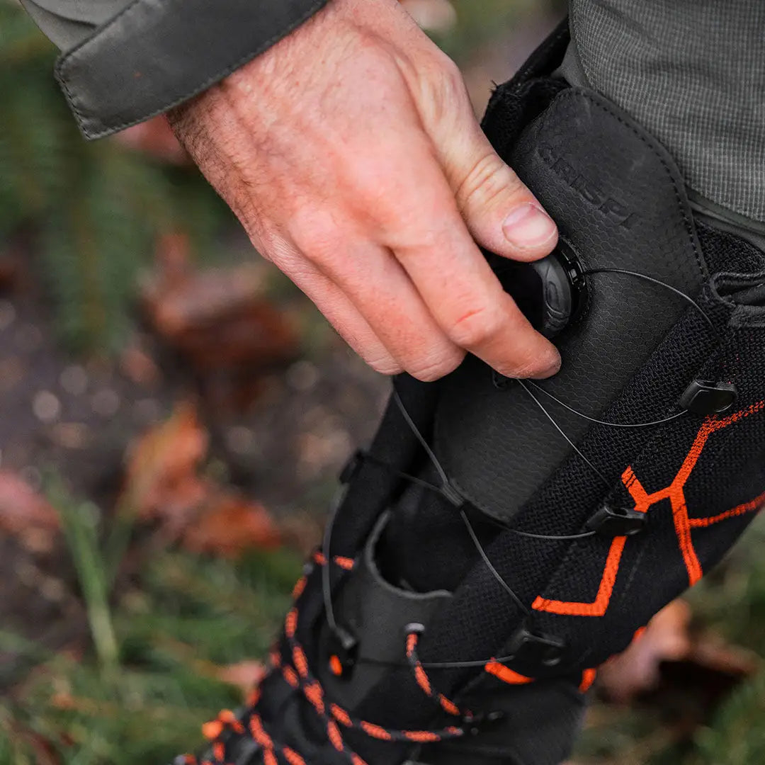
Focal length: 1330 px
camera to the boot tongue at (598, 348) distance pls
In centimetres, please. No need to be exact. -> about 45 cm
